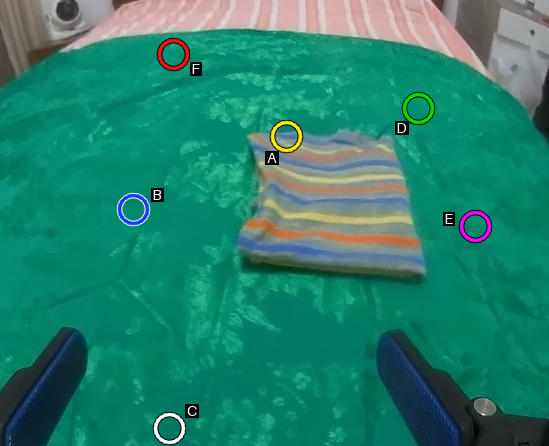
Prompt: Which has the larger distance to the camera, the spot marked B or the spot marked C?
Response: the spot marked B

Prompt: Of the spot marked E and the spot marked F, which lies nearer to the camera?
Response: the spot marked E

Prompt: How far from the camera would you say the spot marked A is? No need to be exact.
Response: 488 millimetres

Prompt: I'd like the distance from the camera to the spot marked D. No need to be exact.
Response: 629 millimetres

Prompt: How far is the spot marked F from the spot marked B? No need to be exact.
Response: 639 millimetres

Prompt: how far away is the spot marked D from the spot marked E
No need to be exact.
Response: 329 millimetres

